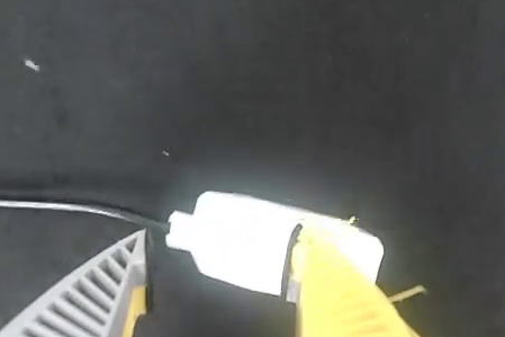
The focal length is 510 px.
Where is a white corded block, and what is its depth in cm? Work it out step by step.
Pixel: (235, 236)
Edge pixels: (262, 292), (284, 205)
Size in the image = √((284 - 262)² + (292 - 205)²) = 90 px
Actual size ≈ 2.5 cm
Distance from the camera = focal length · actual size / size in the image = 510 · 2.5 / 90 = 14.2 cm
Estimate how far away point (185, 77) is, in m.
0.157
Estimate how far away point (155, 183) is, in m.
0.158
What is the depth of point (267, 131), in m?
0.162
